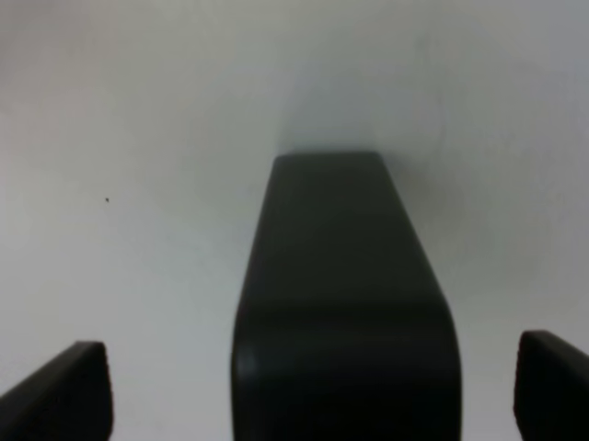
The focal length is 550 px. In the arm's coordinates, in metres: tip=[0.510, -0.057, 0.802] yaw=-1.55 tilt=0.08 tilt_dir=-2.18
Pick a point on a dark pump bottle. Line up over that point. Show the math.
Dark pump bottle: at (345, 304)
Going straight down, the gripper lands at: (294, 234)
Offset right in the image ≈ 0.002 m
Offset up in the image ≈ 0.032 m (measured parallel to the ground, though from here the point appears below the landing spot)
Image right, in the arm's axes = (cos(yaw), sin(yaw)) = (cos(-1.55), sin(-1.55)) = (0.021, -1.000)
Image up, in the arm's axes = (-sin(yaw), cos(yaw)) = (1.000, 0.021)
Move = offset right × image right + offset up × image up = 0.002 × (0.021, -1.000) + 0.032 × (1.000, 0.021) = (0.032, -0.001) m
Target = tip + move = (0.510, -0.057) + (0.032, -0.001) = (0.542, -0.058) m
Length of the move = √(0.032² + (-0.001)²) = 0.032 m
Lined up before the move (within 0.02 m)? 0.032 ≥ 0.02, so no
